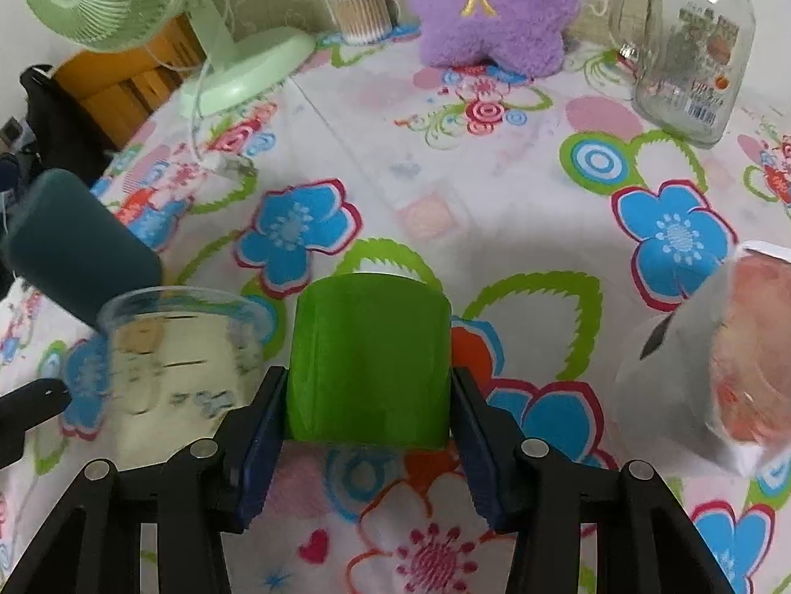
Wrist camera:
<question>nearer the camera? the teal cylinder or the green plastic cup
A: the teal cylinder
B: the green plastic cup</question>
<answer>B</answer>
<question>From this photo, how wide is the green plastic cup?
A: 5cm
B: 3cm</question>
<answer>A</answer>
<question>For the log: distance between the green plastic cup at (369, 361) and the teal cylinder at (80, 250)?
A: 15cm
B: 7cm
C: 11cm</question>
<answer>A</answer>
